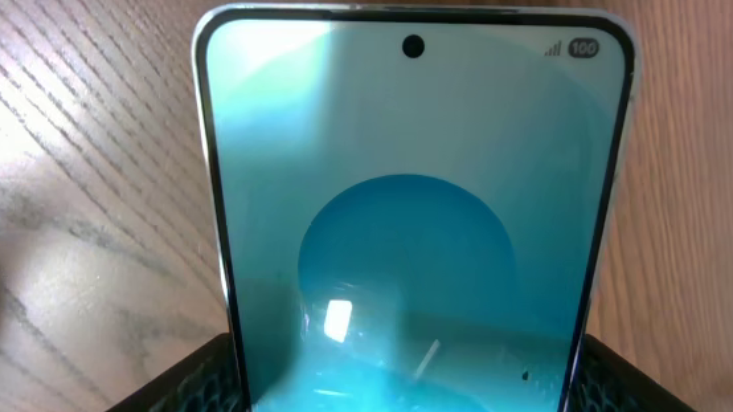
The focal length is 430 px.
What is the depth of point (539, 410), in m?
0.092
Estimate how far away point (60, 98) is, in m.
0.166
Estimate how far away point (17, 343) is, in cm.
20.2
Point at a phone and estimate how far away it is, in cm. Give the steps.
Pixel: (414, 125)
Opposite edges: (217, 225), (602, 225)
Apparent span = 602 − 217 = 385 px
Real span ≈ 7.0 cm
Distance from the camera = focal length × real span / apparent span = 430 × 7.0 / 385 = 7.8 cm
